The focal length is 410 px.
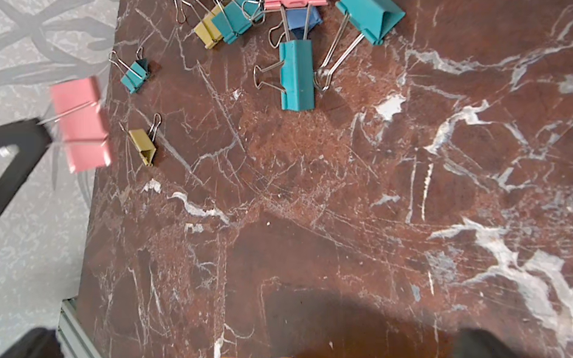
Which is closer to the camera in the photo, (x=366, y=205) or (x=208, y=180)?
(x=366, y=205)

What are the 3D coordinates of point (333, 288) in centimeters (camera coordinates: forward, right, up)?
(30.8, 3.1, -6.9)

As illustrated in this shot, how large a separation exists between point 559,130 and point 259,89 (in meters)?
0.23

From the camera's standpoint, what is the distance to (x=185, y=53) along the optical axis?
47.6cm

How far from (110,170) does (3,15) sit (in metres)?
0.29

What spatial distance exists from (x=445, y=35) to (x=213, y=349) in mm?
324

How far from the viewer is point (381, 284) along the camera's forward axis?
11.05 inches

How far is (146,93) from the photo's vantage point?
1.794 ft

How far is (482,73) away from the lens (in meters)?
0.23

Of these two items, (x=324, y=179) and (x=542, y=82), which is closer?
(x=542, y=82)

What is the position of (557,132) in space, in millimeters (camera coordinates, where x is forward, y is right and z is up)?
(211, 131, 23)

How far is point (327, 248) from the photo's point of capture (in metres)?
0.31

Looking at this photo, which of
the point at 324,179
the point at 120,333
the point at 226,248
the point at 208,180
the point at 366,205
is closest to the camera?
the point at 366,205

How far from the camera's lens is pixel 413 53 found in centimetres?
26.4

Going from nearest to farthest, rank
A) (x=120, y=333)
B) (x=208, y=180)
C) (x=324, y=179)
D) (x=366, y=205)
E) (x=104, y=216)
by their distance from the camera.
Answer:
1. (x=366, y=205)
2. (x=324, y=179)
3. (x=208, y=180)
4. (x=120, y=333)
5. (x=104, y=216)

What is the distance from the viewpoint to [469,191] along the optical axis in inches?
9.47

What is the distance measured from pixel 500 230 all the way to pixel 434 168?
46 millimetres

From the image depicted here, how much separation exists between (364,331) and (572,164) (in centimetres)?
15.4

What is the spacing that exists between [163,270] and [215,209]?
12.2cm

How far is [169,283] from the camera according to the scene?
0.47m

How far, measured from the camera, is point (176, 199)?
1.549ft

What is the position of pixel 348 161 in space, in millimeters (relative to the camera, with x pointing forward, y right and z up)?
(300, 43, 14)

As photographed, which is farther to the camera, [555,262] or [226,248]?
[226,248]
